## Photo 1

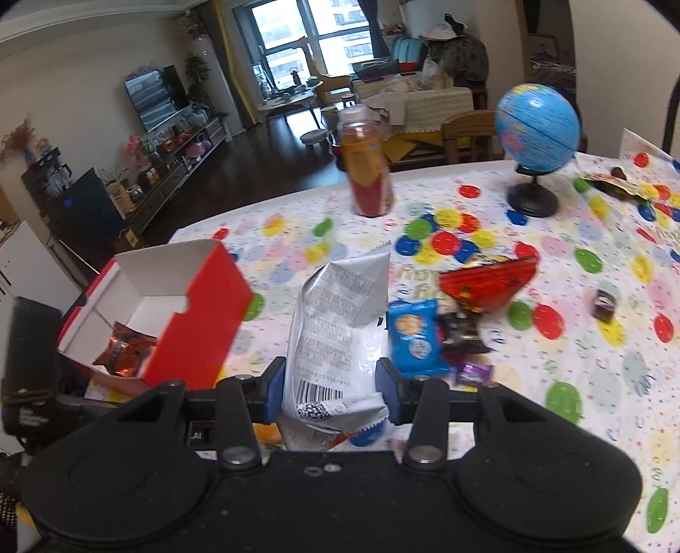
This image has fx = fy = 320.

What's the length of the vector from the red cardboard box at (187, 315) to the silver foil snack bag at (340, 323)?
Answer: about 9.8 in
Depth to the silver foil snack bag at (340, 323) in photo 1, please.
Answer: about 5.9 in
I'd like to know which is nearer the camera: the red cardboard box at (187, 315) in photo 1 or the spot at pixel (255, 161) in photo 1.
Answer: the red cardboard box at (187, 315) in photo 1
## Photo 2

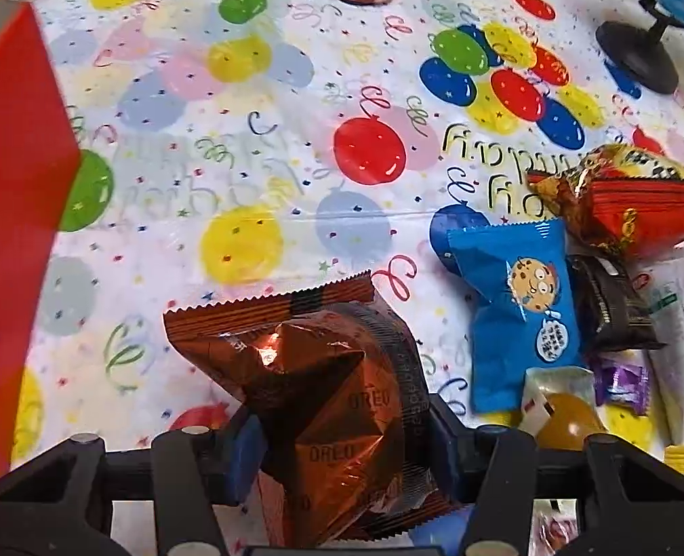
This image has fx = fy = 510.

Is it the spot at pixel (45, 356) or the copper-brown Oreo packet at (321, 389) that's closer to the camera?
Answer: the copper-brown Oreo packet at (321, 389)
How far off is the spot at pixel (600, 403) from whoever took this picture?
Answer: about 9.4 in
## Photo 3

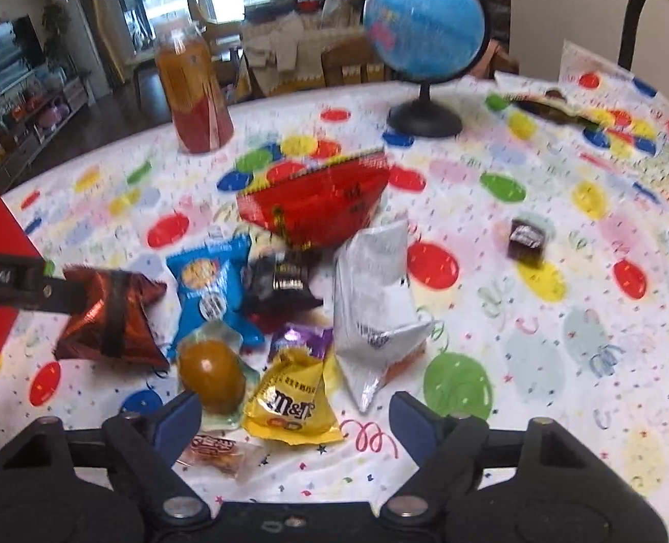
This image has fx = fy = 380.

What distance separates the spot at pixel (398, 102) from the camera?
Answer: about 20.0 in
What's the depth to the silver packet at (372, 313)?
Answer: about 9.0 in
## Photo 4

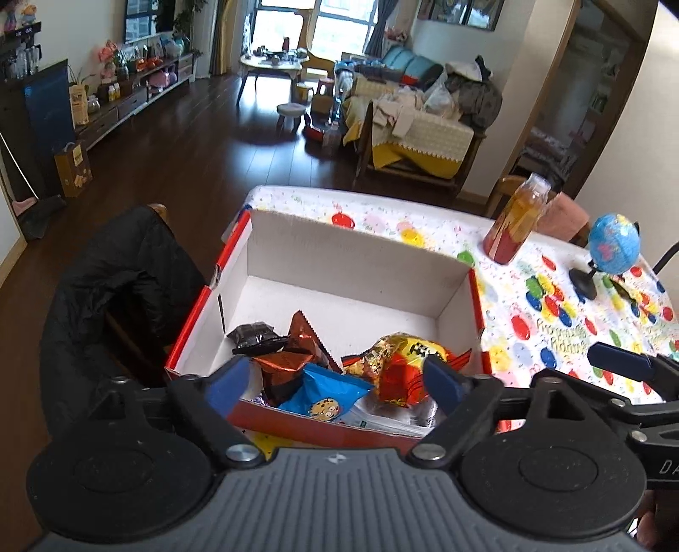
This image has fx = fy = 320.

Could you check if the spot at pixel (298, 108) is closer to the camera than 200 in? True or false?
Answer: true
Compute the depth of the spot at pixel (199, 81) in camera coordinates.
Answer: about 133.8 in
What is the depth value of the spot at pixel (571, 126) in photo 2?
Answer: about 13.1 in
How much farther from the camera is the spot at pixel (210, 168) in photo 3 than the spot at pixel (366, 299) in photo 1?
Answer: 10.4 in
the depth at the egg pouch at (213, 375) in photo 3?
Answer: about 8.0 in
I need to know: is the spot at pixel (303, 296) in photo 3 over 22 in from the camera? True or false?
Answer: false
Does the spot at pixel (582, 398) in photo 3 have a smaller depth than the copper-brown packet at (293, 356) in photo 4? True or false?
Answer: true
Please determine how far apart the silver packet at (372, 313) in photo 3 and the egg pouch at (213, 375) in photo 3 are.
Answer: about 3.9 in
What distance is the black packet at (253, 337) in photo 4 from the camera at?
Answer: about 11.9 in
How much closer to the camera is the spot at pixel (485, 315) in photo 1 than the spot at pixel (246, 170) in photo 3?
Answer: 2.7 in
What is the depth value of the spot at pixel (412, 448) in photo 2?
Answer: about 4.8 in
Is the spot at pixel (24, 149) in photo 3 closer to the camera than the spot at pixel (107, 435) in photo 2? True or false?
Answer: false
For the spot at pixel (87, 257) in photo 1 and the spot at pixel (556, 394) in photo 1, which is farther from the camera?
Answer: the spot at pixel (87, 257) in photo 1
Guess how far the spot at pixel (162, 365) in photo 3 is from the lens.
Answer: about 9.4 in
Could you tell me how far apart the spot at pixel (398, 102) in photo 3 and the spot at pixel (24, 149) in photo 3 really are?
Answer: about 125.9 in
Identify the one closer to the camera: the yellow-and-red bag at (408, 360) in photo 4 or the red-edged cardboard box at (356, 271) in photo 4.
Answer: the yellow-and-red bag
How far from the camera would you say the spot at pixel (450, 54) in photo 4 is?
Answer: about 90.6 in
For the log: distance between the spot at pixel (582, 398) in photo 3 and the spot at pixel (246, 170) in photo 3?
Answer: about 15.1 in
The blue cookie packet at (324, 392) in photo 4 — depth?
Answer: about 10.1 in
